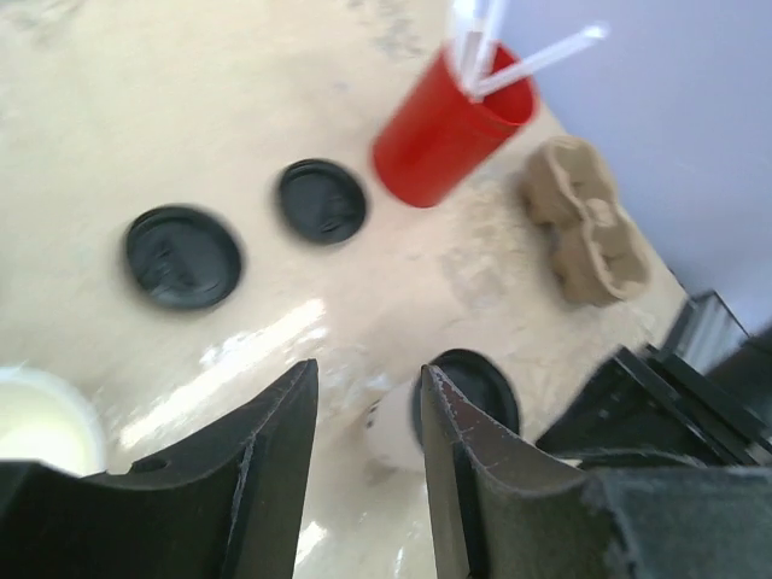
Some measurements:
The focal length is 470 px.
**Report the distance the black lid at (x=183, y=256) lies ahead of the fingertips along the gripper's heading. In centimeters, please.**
Around 20.0 cm.

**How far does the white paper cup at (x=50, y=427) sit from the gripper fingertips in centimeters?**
Around 18.8 cm.

